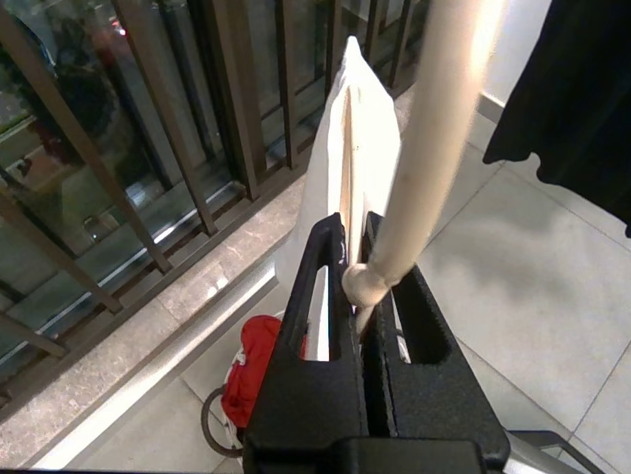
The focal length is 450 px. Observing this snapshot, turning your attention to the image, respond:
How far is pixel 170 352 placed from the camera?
1.108 metres

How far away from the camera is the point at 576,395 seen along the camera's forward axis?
3.878ft

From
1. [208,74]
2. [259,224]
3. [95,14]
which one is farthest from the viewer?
[259,224]

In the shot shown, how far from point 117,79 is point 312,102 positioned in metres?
0.520

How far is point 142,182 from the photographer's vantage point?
840 mm

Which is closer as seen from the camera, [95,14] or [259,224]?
[95,14]

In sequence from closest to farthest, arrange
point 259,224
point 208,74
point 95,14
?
point 95,14, point 208,74, point 259,224

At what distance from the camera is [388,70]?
48.40 inches

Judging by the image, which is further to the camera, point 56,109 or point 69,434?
point 69,434

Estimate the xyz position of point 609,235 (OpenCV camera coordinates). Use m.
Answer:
(0.912, -0.005, 1.390)

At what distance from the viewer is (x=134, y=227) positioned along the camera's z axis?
2.915ft

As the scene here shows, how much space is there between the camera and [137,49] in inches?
24.45

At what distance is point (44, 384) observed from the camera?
2.990 ft

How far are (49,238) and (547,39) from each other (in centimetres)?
85.3

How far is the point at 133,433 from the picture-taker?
3.601 feet

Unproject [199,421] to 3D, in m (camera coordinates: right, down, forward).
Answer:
(-0.296, 0.473, 1.134)

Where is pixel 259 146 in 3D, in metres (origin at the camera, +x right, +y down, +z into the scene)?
(-0.127, -0.203, 1.013)

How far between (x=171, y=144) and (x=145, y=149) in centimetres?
4.5

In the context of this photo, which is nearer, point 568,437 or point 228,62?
point 228,62

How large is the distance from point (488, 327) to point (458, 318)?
0.087 m

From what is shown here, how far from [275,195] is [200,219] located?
20.6 centimetres

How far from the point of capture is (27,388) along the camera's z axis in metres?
0.884

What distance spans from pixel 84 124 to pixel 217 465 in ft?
2.768
